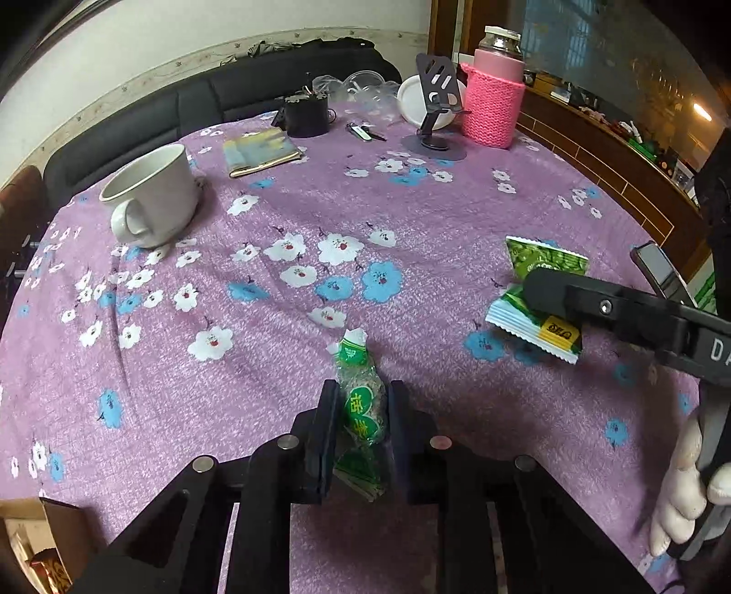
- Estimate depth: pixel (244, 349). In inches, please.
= 5.4
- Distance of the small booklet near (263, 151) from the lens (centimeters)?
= 26.7
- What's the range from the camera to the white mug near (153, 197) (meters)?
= 0.151
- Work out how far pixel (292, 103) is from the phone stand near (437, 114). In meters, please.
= 0.178
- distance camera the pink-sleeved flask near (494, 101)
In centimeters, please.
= 25.0
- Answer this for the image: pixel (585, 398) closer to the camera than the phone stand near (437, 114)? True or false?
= true
